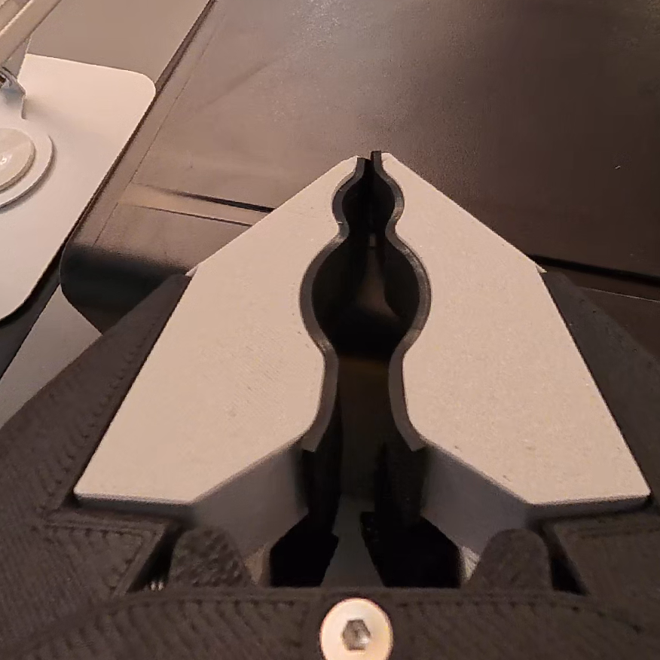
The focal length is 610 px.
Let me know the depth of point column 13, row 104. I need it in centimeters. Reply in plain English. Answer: Along the camera's viewing axis, point column 13, row 104 is 46.1 cm out.
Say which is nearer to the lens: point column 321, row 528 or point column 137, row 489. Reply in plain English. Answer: Depth-wise, of point column 321, row 528 and point column 137, row 489, the nearer is point column 137, row 489.
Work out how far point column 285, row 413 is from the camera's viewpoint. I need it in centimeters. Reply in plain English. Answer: The camera sees point column 285, row 413 at a depth of 7.8 cm.
